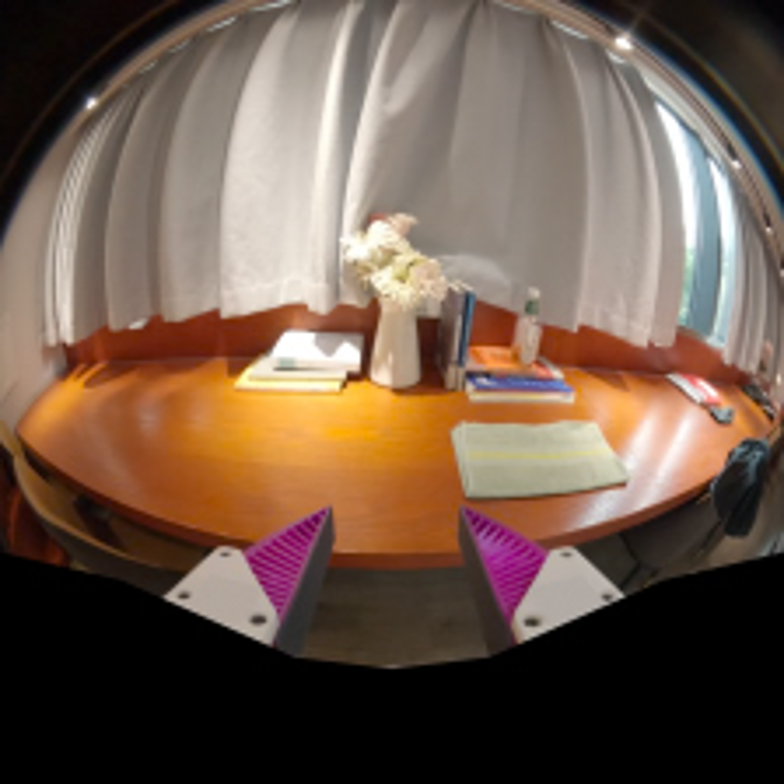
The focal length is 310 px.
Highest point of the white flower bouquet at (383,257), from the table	376 mm.
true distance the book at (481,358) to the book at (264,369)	567 mm.
